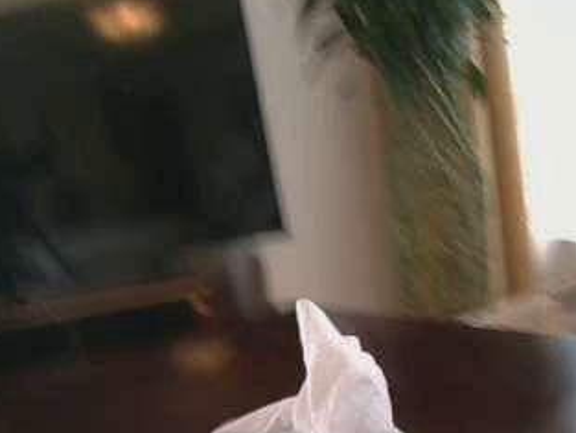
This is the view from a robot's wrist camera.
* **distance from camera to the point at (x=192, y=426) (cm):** 54.5
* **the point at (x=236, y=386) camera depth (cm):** 62.1
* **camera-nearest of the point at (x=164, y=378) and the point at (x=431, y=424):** point at (x=431, y=424)
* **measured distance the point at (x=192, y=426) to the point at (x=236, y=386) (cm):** 8.3
